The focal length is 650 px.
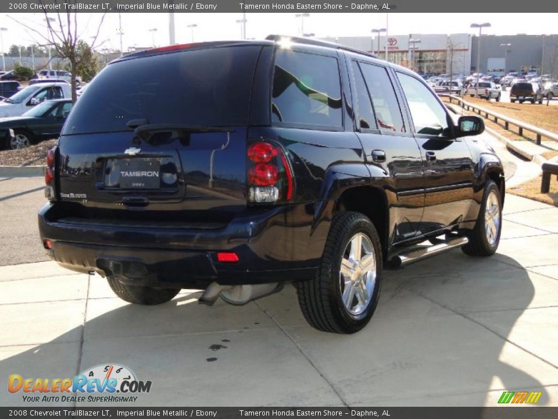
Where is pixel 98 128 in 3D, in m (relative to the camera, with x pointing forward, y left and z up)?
(4.38, 1.21, 0.54)

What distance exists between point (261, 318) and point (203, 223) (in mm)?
1394

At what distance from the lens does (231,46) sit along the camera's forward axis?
423cm

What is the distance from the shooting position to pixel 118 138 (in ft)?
13.8

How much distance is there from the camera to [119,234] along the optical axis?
401cm

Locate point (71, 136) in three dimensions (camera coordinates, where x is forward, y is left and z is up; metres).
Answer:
(4.51, 1.44, 0.51)

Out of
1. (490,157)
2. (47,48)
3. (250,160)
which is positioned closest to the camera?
(250,160)

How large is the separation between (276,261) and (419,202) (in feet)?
6.51

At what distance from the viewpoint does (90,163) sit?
14.1 ft

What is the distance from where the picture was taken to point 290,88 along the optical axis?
4172 millimetres

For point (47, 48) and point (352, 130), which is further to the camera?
point (47, 48)

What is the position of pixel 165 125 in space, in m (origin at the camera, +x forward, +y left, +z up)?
(3.99, 0.69, 0.51)

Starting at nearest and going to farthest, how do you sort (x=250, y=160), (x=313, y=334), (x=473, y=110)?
(x=250, y=160)
(x=313, y=334)
(x=473, y=110)

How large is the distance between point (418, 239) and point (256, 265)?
2224 mm

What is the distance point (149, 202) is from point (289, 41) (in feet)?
4.75

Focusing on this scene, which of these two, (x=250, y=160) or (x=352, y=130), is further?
(x=352, y=130)

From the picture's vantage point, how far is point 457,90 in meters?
58.9

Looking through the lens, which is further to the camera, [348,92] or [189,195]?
[348,92]

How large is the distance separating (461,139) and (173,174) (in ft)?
11.3

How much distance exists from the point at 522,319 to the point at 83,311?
3424 mm

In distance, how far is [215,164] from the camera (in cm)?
387

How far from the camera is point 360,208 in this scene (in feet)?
16.0

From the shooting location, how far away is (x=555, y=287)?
18.7 ft
